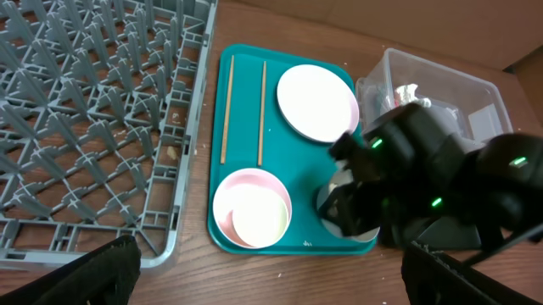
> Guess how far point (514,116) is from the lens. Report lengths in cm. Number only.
81.5
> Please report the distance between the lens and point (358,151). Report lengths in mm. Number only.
359
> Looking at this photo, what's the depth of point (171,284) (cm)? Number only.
37.9
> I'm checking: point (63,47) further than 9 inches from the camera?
Yes.
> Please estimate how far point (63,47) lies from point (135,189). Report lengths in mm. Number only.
270
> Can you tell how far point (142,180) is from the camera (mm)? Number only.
376
